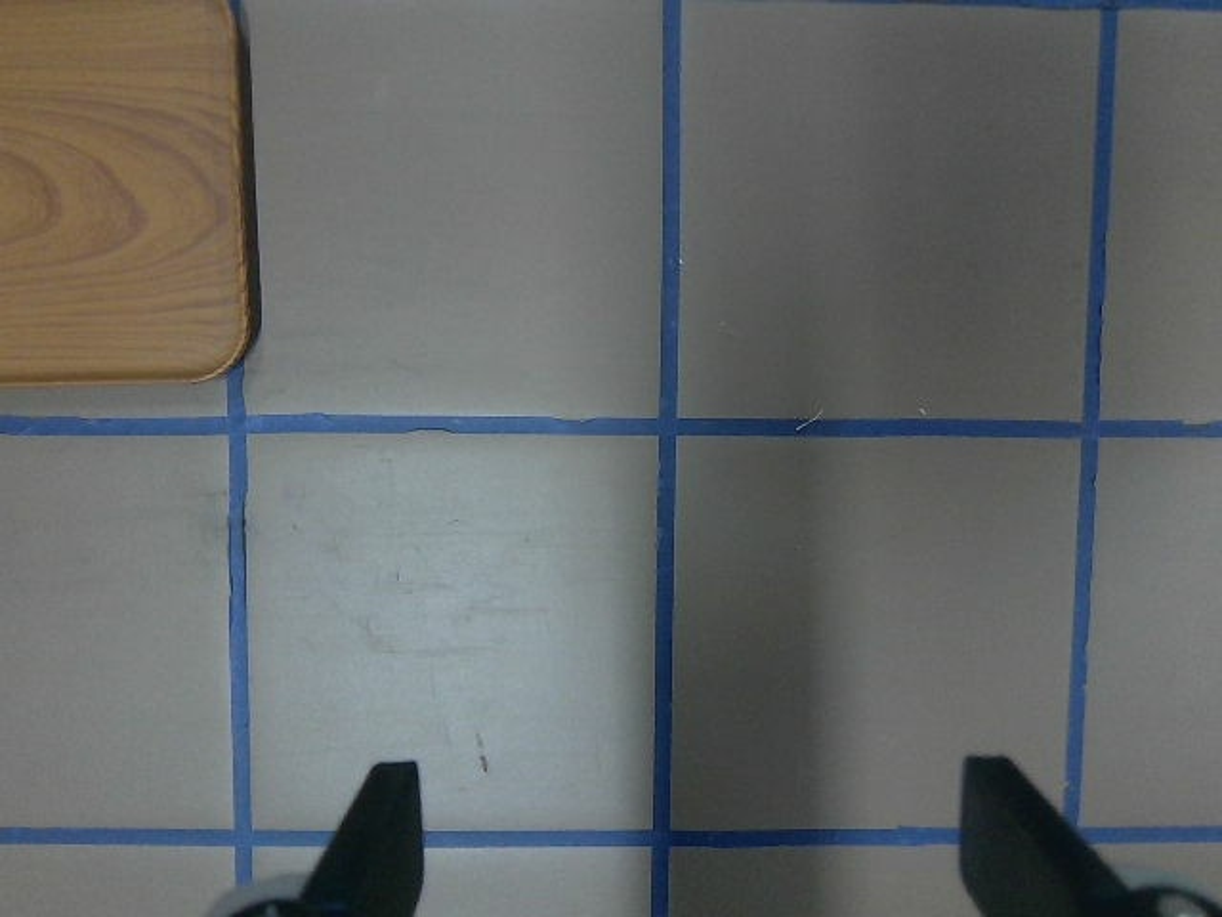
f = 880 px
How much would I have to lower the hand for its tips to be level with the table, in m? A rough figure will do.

0.34 metres

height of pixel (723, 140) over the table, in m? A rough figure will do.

0.00 metres

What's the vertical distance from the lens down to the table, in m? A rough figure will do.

0.50 metres

